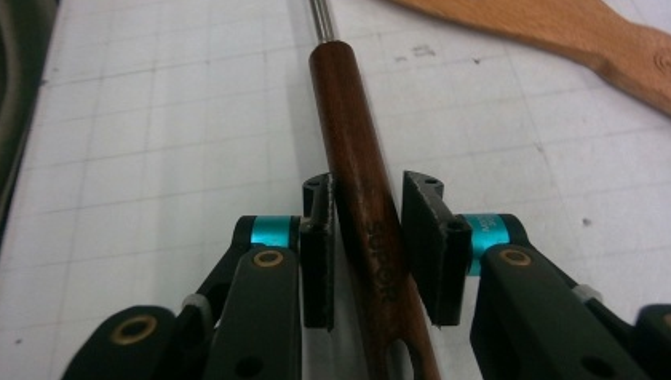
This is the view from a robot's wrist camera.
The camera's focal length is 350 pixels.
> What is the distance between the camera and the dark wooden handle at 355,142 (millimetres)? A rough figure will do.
97 millimeters
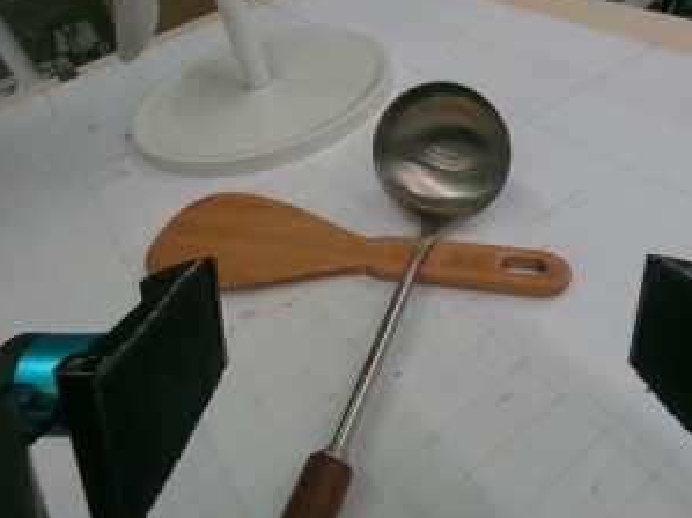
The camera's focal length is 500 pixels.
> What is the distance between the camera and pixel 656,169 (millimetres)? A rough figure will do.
261 millimeters
